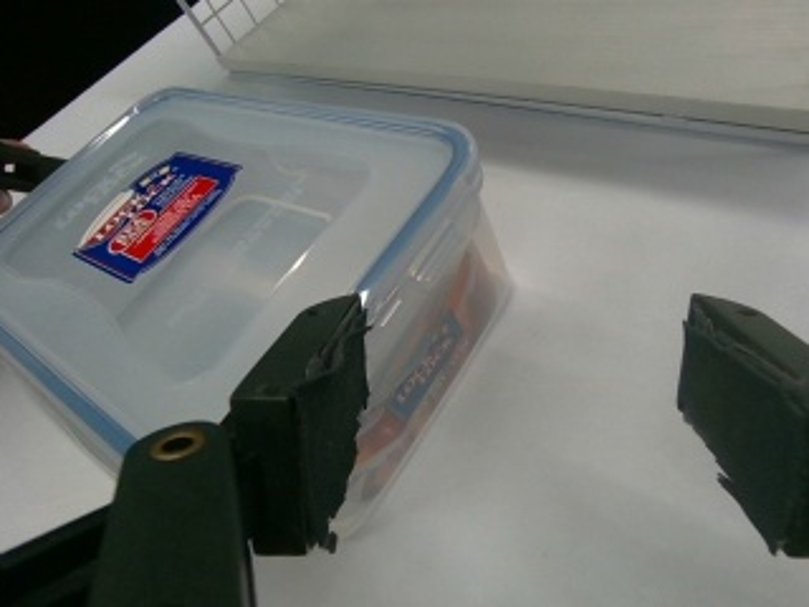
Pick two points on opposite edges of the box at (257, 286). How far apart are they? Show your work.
Physical size ≈ 12.8 cm
Edges: (97, 454), (417, 120)
Apparent size = √((417 − 97)² + (454 − 120)²) = 463 px
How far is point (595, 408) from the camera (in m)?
0.17
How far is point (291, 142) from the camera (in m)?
0.19
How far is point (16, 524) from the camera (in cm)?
22.6
